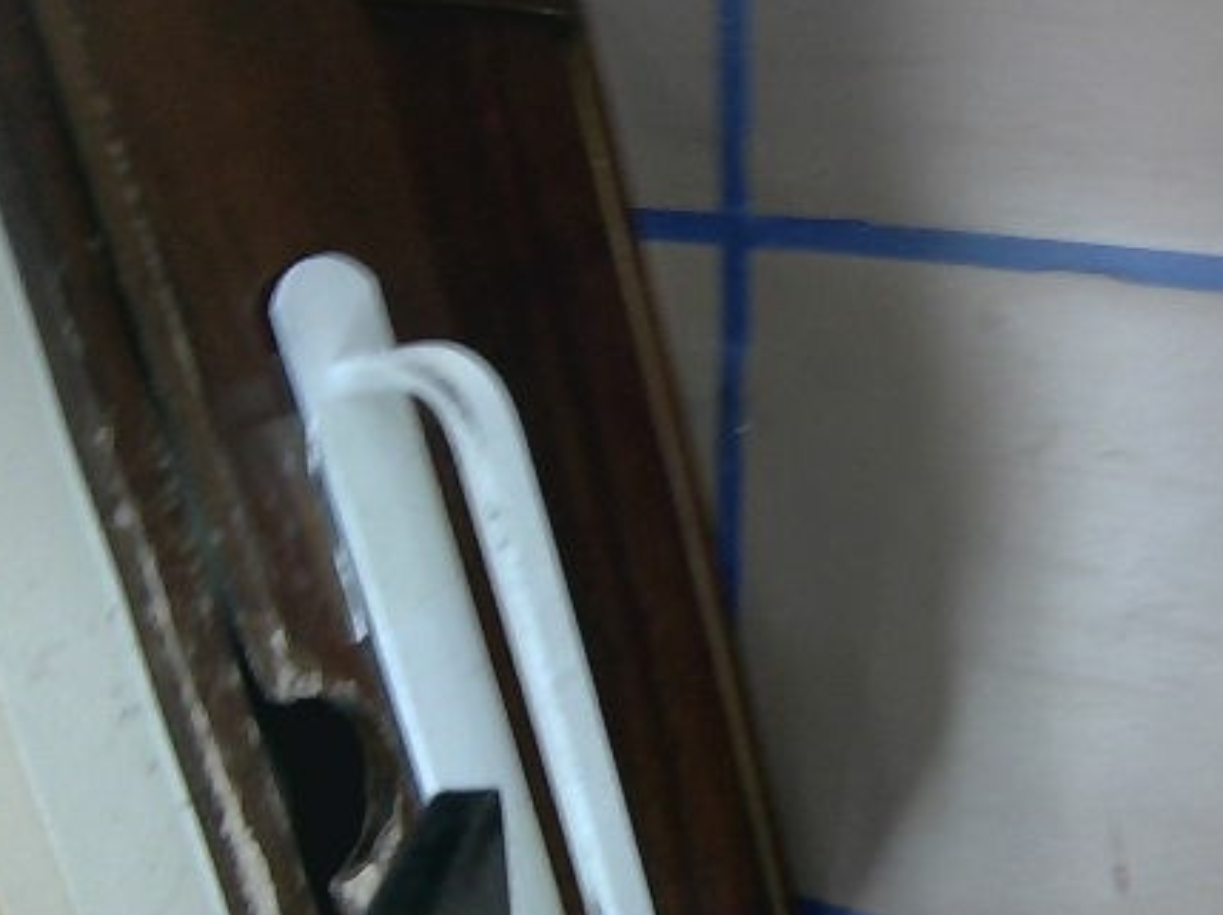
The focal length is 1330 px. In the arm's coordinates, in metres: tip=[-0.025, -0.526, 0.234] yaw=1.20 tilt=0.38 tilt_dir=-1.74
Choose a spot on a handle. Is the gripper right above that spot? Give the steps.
Handle: pixel (486, 668)
Going straight down, the gripper lands at: (1178, 404)
Gap right in the image ≈ -0.128 m
Gap up in the image ≈ -0.038 m
Image right, in the arm's axes = (cos(yaw), sin(yaw)) = (cos(1.20), sin(1.20)) = (0.362, 0.932)
Image up, in the arm's axes = (-sin(yaw), cos(yaw)) = (-0.932, 0.362)
Move = gap right × image right + gap up × image up = -0.128 × (0.362, 0.932) + (-0.038) × (-0.932, 0.362) = (-0.011, -0.133) m
Goal = tip + move = (-0.025, -0.526) + (-0.011, -0.133) = (-0.036, -0.659) m
Length of the move = √((-0.011)² + (-0.133)²) = 0.133 m
Lined up (within 0.02 m)? 0.133 ≥ 0.02, so no
